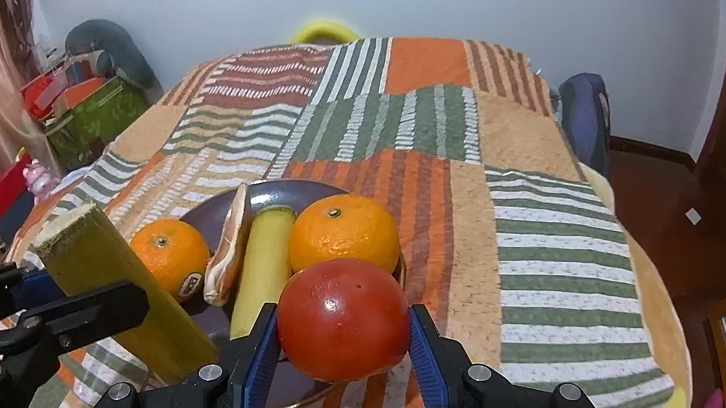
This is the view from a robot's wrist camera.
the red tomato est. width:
4.5 centimeters
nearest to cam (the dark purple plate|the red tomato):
the red tomato
